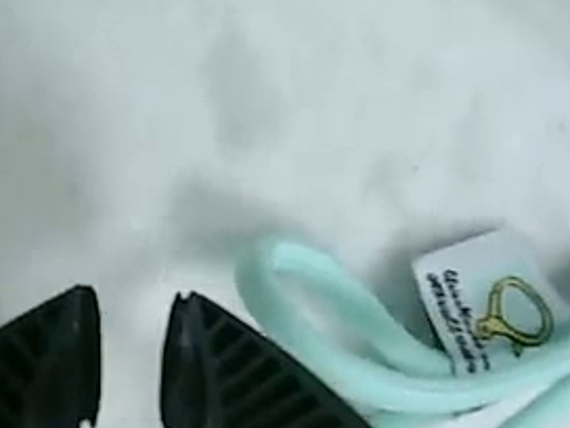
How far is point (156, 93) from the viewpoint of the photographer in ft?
0.553

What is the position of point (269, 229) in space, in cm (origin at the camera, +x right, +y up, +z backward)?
(-0.3, -0.3, -18.0)

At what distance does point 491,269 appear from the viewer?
0.651 feet

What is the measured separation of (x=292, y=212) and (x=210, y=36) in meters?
0.037

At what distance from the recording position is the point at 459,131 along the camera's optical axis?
20.0 centimetres

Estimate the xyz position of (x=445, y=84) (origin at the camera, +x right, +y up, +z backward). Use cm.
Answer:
(3.2, 2.6, -19.8)

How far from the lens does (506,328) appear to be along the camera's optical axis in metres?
0.195

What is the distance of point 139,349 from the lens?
167 millimetres

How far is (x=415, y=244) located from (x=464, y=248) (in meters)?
0.010

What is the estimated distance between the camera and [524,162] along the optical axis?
207 mm

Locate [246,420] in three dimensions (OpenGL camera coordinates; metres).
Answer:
(-0.004, -0.024, -0.110)

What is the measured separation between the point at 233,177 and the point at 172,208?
0.044 feet

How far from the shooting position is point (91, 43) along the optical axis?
16.3 centimetres

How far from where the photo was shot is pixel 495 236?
202 mm

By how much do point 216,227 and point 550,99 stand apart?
0.266ft

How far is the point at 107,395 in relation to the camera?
0.538ft

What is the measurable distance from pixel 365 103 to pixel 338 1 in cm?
2.1

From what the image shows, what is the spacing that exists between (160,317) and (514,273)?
7.5 cm
